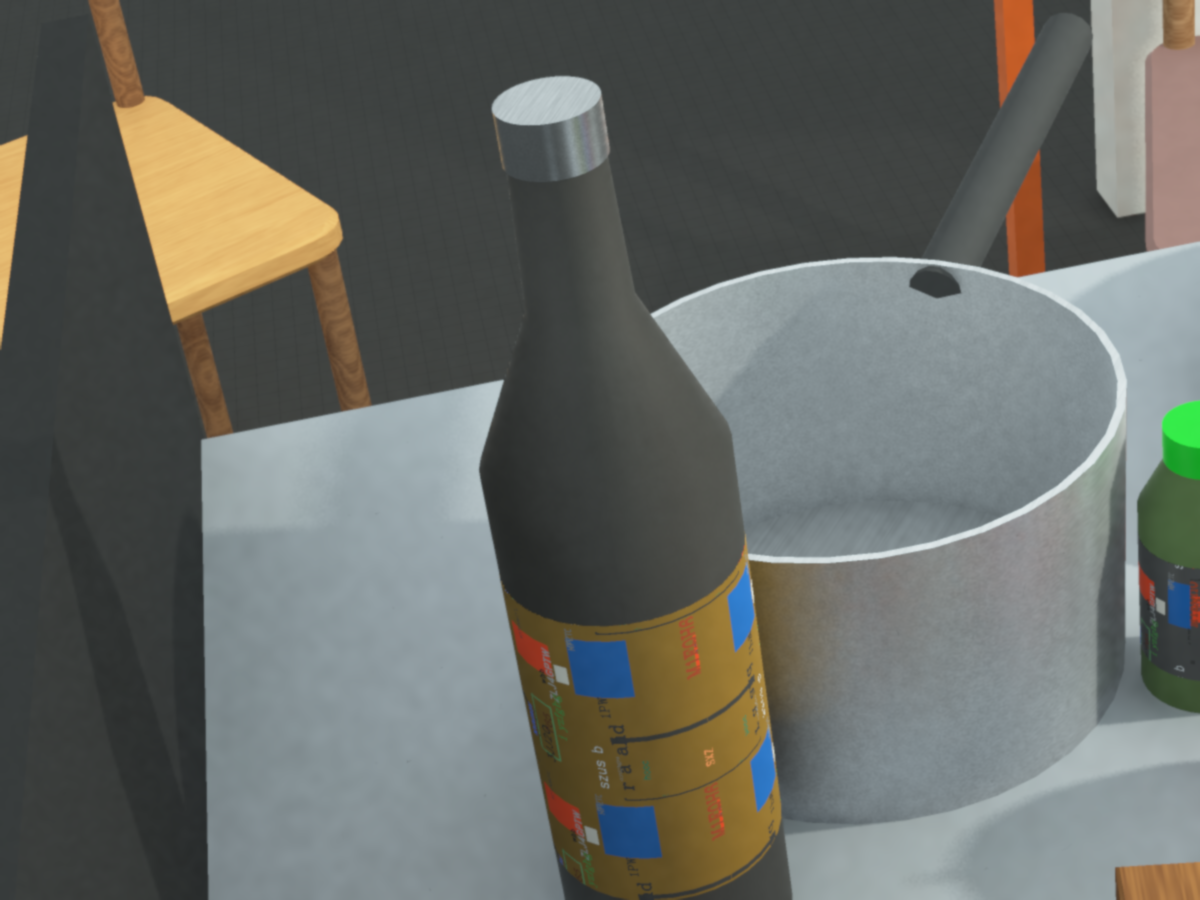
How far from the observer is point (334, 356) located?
2169 mm

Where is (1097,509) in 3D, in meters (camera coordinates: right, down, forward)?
(0.168, 0.020, 0.818)

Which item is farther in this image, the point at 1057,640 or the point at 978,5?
the point at 978,5

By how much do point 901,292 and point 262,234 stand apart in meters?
1.24

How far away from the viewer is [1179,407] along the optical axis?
83.7 cm

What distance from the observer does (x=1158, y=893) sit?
70.3cm

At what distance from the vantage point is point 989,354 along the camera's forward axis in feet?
3.08

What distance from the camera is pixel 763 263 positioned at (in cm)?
288.6

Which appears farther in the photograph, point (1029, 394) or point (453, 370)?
point (453, 370)

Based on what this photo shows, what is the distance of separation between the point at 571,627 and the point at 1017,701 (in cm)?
19.3

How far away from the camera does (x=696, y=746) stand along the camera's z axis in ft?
2.42

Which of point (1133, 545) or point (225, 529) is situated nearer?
point (1133, 545)

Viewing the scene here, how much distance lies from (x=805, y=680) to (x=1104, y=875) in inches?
4.65

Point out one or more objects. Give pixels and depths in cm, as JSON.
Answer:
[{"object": "pot", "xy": [919, 455], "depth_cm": 98.1}]

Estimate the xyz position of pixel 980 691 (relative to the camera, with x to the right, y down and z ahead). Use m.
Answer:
(0.128, 0.081, 0.817)

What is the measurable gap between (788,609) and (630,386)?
14.0cm

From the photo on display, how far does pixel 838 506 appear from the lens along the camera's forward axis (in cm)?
99.8

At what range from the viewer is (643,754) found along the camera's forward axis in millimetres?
735
